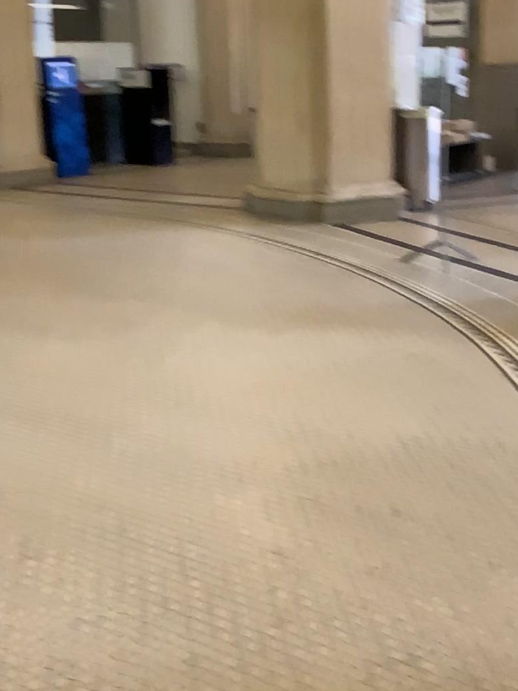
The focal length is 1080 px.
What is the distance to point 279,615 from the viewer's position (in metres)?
2.76

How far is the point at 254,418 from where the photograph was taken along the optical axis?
13.6 feet

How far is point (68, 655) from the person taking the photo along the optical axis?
8.60ft

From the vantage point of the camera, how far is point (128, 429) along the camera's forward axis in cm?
409

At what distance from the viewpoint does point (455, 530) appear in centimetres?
317

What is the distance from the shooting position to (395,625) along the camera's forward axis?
8.79 feet

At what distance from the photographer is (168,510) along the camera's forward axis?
3.40 meters

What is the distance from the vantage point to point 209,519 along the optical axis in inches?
131

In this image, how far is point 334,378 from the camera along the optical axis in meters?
4.58
